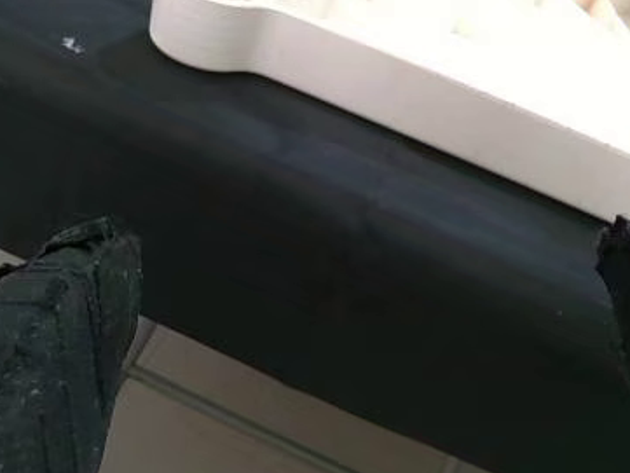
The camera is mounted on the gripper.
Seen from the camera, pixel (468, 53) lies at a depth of 333 mm.
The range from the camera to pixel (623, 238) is 100 mm.
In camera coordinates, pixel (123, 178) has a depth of 285 mm.
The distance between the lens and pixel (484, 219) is 278 mm.
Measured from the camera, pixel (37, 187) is 302 mm away.
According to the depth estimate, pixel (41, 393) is 70 mm from the camera.
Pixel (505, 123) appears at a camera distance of 289 mm.
